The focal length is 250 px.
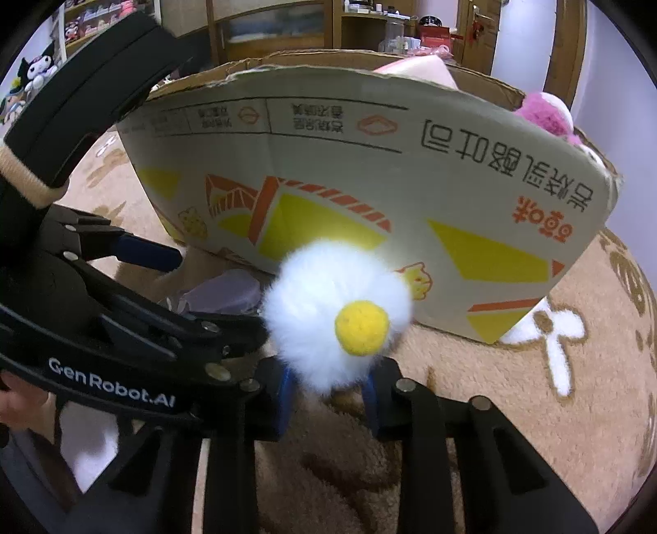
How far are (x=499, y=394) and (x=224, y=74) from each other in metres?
0.280

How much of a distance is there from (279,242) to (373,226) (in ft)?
0.156

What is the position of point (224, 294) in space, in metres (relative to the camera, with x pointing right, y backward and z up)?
(-0.050, -0.117, -0.011)

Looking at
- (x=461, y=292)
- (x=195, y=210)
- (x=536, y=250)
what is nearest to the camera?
(x=536, y=250)

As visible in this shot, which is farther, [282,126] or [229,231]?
[229,231]

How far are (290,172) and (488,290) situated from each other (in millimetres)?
82

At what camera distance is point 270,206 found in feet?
0.307

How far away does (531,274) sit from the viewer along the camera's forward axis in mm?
66

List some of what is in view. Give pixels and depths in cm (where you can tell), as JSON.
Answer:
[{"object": "printed cardboard box", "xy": [410, 172], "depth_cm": 5.8}, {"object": "yellow felt ball", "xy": [363, 328]}]

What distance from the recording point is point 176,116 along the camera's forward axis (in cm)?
7.1

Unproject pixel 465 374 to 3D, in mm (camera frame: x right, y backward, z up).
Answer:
(67, -103, -49)

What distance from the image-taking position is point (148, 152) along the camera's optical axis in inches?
3.68

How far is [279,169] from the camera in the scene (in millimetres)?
78

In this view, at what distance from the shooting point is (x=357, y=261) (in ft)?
0.265

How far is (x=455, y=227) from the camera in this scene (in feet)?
0.219

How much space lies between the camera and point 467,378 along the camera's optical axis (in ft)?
0.334

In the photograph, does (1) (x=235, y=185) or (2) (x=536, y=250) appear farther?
(1) (x=235, y=185)

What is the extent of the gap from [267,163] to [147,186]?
98 millimetres
